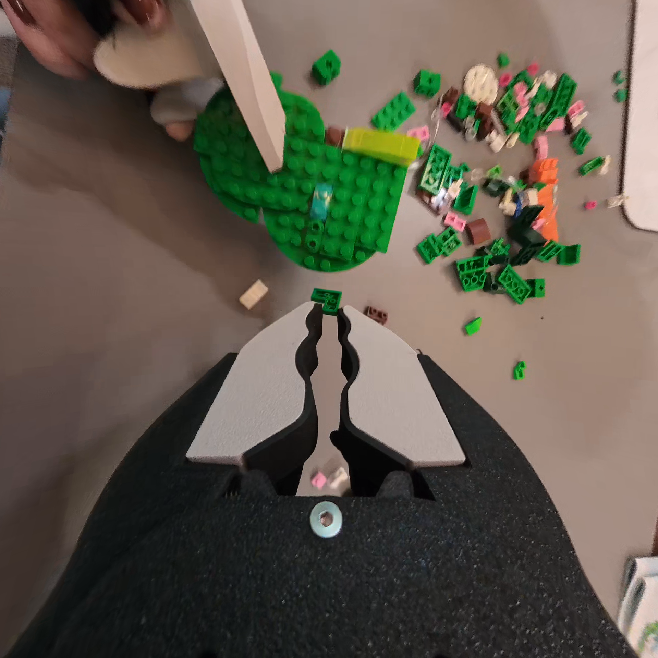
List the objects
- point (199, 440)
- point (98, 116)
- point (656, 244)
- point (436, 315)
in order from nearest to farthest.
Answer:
1. point (199, 440)
2. point (98, 116)
3. point (436, 315)
4. point (656, 244)

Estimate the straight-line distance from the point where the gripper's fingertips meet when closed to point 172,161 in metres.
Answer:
0.12

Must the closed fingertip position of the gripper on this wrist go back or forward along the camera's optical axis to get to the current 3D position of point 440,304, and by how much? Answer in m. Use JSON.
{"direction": "forward", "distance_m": 0.068}

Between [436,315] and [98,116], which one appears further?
[436,315]

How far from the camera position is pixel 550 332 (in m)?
0.24

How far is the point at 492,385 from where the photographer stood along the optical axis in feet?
0.75

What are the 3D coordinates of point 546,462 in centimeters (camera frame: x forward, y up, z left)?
(24.8, -12.0, -19.5)

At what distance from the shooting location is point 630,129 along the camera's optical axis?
0.25m

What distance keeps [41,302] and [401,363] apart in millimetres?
185

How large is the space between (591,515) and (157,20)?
46.1 cm

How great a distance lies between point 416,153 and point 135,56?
11.5 cm

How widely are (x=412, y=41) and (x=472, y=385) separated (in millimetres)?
256

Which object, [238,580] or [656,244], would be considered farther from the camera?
[656,244]

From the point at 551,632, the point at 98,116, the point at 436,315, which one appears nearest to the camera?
the point at 551,632

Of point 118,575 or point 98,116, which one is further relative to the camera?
point 98,116

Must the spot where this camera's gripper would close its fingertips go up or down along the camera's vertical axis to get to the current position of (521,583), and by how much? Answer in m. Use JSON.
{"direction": "down", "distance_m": 0.049}

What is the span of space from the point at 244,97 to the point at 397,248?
0.421ft

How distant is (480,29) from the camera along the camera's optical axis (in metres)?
0.21

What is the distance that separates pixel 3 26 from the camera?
0.422 feet

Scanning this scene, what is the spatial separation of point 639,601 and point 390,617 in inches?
17.98

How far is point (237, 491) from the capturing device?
60 mm

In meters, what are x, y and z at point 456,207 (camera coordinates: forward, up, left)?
(0.206, 0.091, -0.095)

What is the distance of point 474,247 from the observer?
21.6cm

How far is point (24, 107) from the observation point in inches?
5.48

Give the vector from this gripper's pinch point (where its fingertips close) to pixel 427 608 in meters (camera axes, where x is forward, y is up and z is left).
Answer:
(-0.103, -0.050, -0.014)

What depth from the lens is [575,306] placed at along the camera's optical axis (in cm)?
24.8

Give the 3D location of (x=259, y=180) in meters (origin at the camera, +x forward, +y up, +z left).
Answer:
(0.126, 0.068, 0.032)
